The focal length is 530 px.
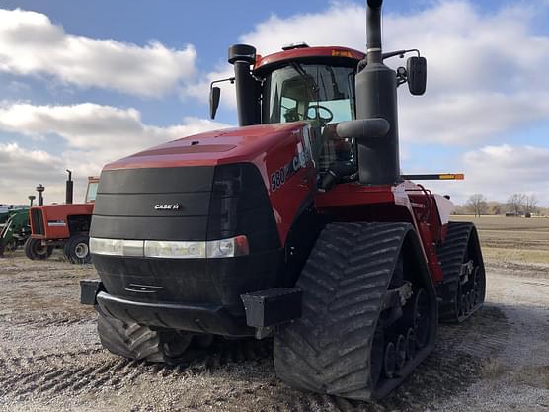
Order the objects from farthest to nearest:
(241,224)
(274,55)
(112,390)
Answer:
(274,55) > (112,390) > (241,224)

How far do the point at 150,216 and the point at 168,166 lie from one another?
360mm

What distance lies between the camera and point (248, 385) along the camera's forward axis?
13.9ft

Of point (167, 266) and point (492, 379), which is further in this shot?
point (492, 379)

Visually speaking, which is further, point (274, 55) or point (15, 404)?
point (274, 55)

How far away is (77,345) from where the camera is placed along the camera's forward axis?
5.54 metres

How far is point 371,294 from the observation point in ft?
11.7

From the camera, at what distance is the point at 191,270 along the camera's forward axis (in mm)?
3469

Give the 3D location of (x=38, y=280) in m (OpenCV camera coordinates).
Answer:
(-4.88, 1.52, 11.06)

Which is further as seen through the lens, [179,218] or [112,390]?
[112,390]

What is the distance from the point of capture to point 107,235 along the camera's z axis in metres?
3.81

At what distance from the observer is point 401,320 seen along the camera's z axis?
15.2 feet

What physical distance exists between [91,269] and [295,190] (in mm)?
10193

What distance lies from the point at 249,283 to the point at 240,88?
2.64m

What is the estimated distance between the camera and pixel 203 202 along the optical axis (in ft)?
11.3

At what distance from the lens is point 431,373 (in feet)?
15.0

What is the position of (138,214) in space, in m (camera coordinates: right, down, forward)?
(-0.93, 0.06, 3.65)

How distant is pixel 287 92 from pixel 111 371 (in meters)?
3.04

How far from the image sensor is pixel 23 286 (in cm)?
1024

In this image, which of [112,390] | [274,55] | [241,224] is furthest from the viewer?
[274,55]

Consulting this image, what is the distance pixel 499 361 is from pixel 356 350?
93.2 inches

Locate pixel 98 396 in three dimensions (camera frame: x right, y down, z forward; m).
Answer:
(-1.33, 1.44, 4.05)

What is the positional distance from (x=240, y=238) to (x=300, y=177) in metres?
0.88
